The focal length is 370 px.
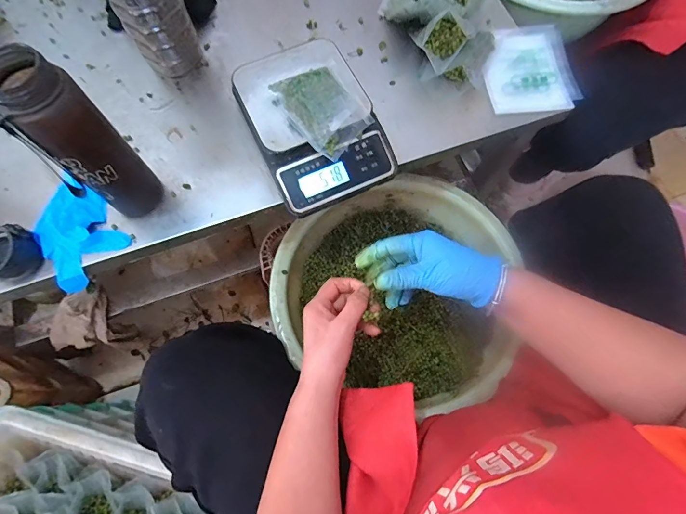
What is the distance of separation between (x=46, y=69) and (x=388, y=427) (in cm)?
44.2

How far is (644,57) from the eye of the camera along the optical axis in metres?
0.617

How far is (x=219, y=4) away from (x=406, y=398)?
2.093ft

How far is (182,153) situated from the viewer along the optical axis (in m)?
0.497

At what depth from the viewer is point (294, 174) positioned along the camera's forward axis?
453mm

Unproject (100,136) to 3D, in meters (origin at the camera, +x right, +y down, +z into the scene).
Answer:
(-0.237, -0.118, 0.361)

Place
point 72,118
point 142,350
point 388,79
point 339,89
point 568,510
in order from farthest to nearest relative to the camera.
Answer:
point 142,350, point 388,79, point 339,89, point 72,118, point 568,510

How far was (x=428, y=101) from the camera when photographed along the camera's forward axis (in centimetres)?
52.1

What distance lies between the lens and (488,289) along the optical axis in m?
0.355

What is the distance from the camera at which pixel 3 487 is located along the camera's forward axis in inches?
20.63

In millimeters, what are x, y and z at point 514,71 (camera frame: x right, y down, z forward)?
(248, -269, 535)

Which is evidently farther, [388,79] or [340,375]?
[388,79]

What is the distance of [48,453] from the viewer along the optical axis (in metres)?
0.514

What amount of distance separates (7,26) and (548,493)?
892mm

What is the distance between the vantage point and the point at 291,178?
453mm

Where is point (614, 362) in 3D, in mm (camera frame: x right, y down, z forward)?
(231, 90, 314)

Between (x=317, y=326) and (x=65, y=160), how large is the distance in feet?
0.956

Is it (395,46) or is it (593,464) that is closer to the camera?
(593,464)

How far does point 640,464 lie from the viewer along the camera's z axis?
0.215 meters

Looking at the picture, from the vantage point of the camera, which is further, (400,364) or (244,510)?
(400,364)

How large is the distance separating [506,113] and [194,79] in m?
0.445

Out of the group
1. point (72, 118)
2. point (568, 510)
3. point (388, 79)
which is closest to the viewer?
point (568, 510)

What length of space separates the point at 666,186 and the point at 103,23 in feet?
4.324
